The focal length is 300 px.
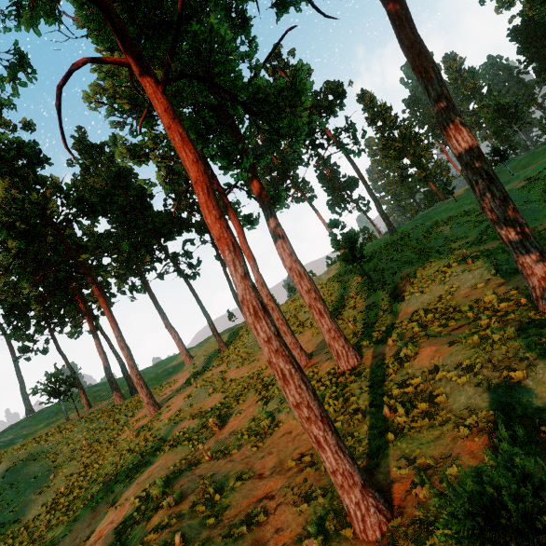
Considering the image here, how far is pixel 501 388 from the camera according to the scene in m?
6.43

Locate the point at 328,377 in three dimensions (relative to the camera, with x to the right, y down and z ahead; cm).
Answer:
(235, 441, 1265)

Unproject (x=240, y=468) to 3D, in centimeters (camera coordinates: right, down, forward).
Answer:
(-113, 687, 1069)

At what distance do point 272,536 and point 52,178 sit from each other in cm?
2591

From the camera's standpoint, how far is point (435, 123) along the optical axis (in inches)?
2559

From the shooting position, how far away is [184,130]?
22.5ft

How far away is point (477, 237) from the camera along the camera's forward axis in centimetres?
2221

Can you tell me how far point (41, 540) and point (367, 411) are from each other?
666 inches

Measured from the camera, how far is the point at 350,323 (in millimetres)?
18548

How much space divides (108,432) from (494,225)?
98.0ft

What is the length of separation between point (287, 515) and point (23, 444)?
32.2 m

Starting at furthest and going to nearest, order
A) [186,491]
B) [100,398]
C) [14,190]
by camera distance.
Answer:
[100,398]
[14,190]
[186,491]

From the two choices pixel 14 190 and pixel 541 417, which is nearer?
pixel 541 417

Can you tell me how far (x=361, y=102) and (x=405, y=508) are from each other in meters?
60.4

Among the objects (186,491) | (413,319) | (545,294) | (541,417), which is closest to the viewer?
(541,417)

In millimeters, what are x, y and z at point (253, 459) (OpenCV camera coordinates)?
(-682, 6708, 10895)

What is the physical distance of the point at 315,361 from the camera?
15198 millimetres

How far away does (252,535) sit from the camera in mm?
7447

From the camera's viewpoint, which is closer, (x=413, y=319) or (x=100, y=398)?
(x=413, y=319)

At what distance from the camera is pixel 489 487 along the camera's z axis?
1647 mm

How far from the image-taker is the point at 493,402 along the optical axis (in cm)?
649

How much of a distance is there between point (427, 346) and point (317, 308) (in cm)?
438

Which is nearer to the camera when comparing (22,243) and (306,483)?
(306,483)
